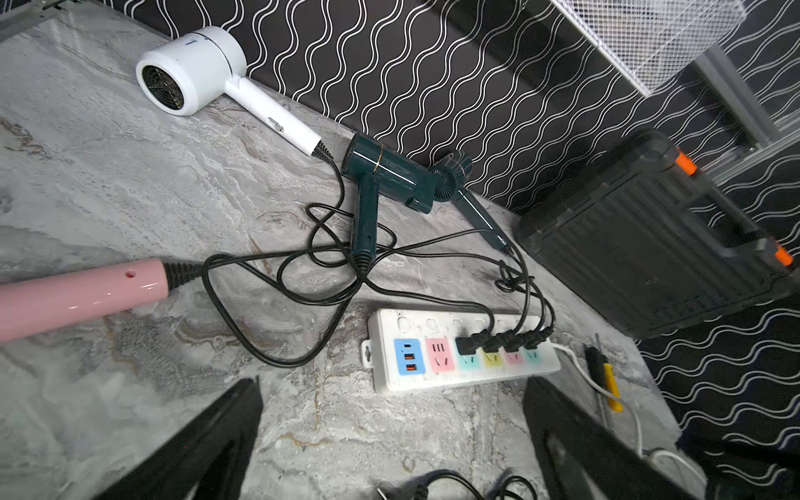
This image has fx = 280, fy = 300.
what's the side-to-side gap from the fingers to the pink blow dryer @ (104, 296)
Use cm. -> 20.2 left
To get my fingers lined up with the white power strip @ (409, 353), which way and how far do I move sideways in cm? -> 1.7 right
What is the separation between the fingertips and the black plug @ (468, 344) in cm? Leave out the unit. -> 25.6
How much does the wrist need to advance for the fingertips to be even with the white power strip @ (409, 353) in cm? Leave out the unit. -> 15.1
If the gripper moves 16 centimetres in the direction it points, is it still short of the pink blow dryer @ (104, 296), or not? -> no
